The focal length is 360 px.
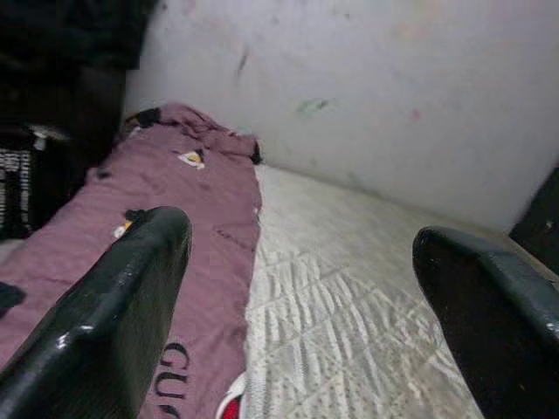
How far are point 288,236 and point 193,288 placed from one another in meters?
0.390

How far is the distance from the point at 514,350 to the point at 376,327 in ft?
2.442

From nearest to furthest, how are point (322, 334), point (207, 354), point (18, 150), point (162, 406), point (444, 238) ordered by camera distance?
1. point (444, 238)
2. point (162, 406)
3. point (207, 354)
4. point (322, 334)
5. point (18, 150)

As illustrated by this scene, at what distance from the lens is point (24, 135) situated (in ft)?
3.364

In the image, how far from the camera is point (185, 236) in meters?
0.097

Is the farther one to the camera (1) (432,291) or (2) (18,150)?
(2) (18,150)

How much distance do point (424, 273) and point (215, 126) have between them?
1.358 m

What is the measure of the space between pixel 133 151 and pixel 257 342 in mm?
739

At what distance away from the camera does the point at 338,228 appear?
3.780 ft

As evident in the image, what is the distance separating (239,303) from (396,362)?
32.0 centimetres

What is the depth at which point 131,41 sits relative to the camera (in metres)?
1.008

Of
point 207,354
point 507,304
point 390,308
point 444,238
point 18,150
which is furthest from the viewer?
point 18,150

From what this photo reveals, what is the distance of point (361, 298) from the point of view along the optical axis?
2.742 ft

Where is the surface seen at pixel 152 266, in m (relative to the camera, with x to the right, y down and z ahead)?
(-0.026, 0.012, 0.071)

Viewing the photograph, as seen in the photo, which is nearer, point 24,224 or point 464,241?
point 464,241

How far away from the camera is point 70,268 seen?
60.5 centimetres

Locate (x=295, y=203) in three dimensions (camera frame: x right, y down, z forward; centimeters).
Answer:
(4.5, -1.5, 121.5)

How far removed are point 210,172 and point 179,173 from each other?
108 millimetres

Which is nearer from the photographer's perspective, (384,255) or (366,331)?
(366,331)

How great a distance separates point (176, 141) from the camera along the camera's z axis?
1202mm

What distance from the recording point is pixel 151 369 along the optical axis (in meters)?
0.079

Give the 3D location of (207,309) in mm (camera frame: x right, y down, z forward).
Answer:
(-128, 173, 608)

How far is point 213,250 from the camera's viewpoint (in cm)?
77.3
